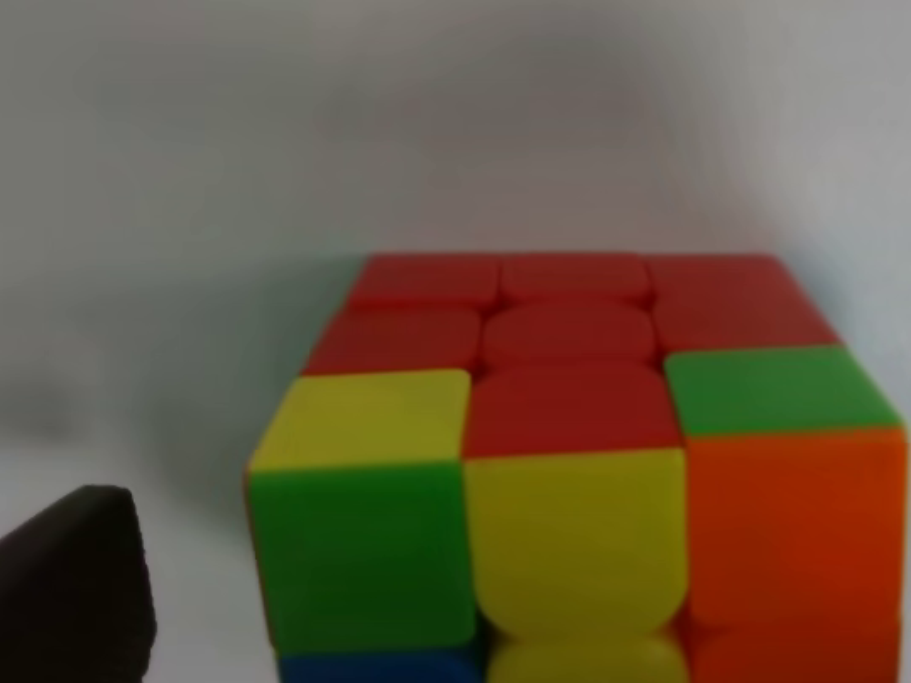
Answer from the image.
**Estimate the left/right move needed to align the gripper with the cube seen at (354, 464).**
left by 1.9 centimeters

